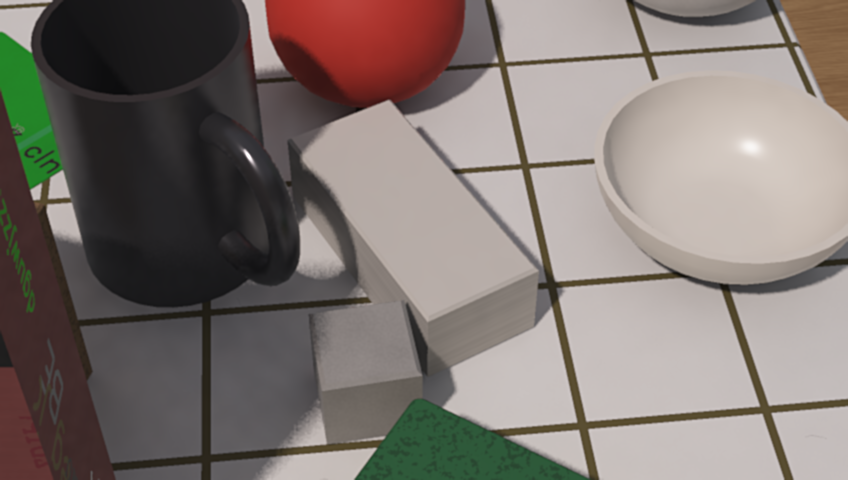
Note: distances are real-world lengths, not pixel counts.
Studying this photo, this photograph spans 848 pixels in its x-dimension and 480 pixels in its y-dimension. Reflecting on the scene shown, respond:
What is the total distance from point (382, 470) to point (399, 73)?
0.17 metres

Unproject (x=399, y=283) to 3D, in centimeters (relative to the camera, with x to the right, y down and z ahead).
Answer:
(-0.8, 1.4, 44.0)

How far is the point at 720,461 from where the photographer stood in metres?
0.43

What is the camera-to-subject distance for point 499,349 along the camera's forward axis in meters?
0.46

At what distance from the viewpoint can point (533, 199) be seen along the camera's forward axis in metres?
0.51

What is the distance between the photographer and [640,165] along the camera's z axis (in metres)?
0.51

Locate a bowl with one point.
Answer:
(726, 175)

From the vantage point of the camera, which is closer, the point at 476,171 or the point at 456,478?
the point at 456,478

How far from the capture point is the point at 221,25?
0.45 meters

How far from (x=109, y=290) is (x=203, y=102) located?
0.314 ft

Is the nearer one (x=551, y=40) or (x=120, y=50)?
(x=120, y=50)

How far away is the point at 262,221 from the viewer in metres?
0.47

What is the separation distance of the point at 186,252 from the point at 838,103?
3.922 feet

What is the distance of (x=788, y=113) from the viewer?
504 mm

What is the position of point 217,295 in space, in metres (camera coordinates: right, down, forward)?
(-0.071, 0.019, 0.474)

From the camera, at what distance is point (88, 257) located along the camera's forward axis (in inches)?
18.77

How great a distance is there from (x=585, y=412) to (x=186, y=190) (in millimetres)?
144

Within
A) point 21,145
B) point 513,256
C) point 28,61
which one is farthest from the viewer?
point 28,61

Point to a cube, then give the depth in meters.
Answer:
[364,369], 0.416 meters
